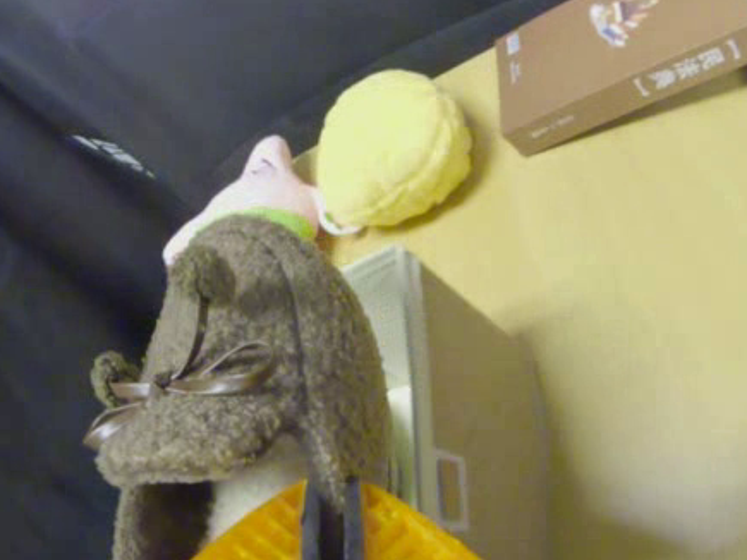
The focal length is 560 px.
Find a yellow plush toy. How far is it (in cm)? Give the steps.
Pixel: (390, 136)
Opposite edges: (318, 148), (469, 148)
Span in the image = 469 − 318 = 151 px
Physical span ≈ 14.5 cm
Distance = focal length × physical span ÷ span in the image = 560 × 14.5 ÷ 151 = 53.8 cm
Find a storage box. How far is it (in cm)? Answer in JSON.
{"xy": [467, 411], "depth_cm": 25.7}
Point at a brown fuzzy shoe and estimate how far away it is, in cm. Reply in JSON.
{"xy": [261, 359], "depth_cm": 15.6}
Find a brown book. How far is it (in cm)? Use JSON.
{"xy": [665, 24], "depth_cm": 37.9}
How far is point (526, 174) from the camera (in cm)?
48.5
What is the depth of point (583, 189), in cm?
43.5
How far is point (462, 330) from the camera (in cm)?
29.2
